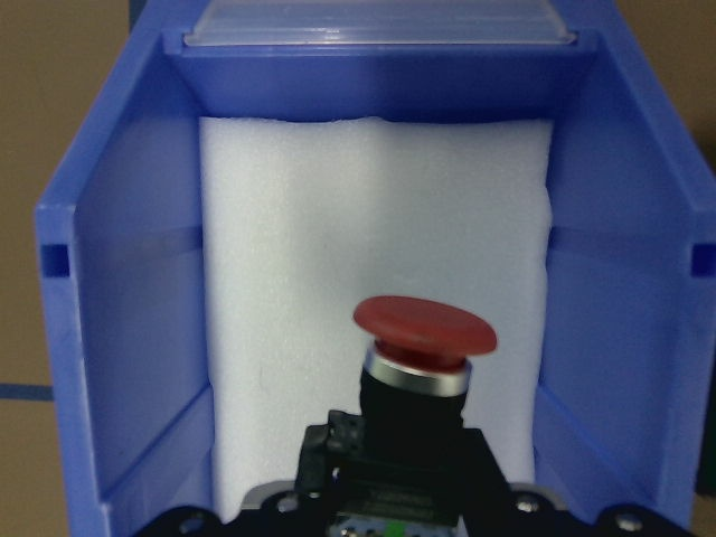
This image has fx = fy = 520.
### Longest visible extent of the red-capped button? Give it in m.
0.04 metres

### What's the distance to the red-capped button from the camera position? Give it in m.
0.15 metres

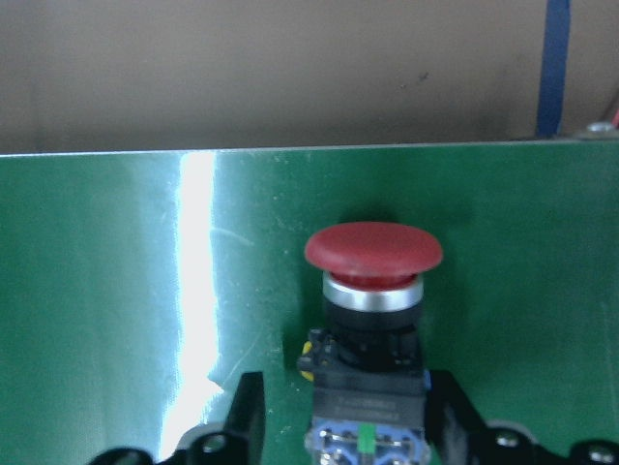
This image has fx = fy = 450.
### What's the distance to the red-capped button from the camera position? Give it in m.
0.13 metres

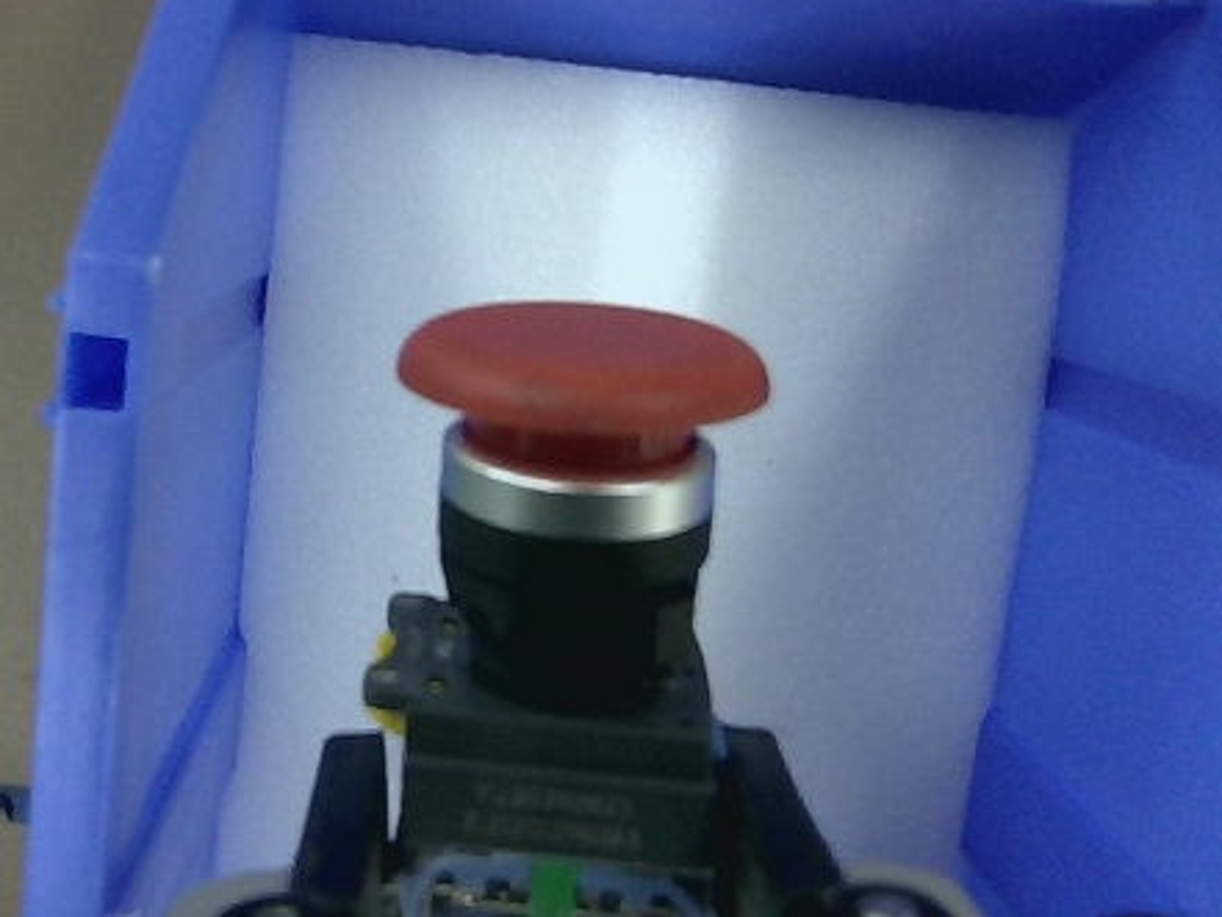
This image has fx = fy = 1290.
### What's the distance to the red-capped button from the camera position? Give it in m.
0.14 metres

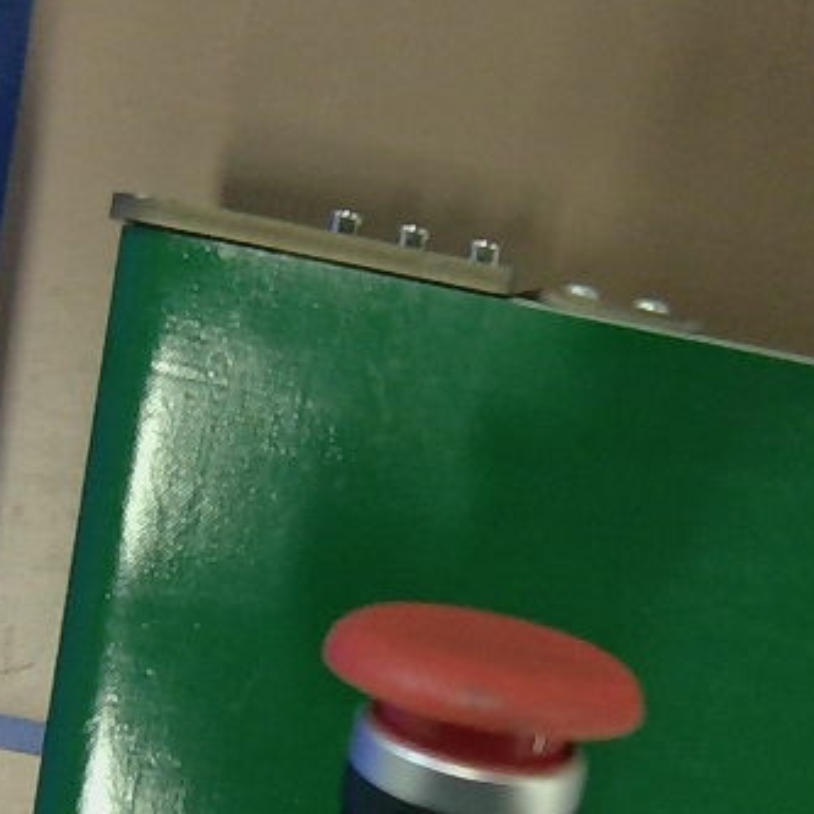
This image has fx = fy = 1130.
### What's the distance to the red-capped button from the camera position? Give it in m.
0.14 metres

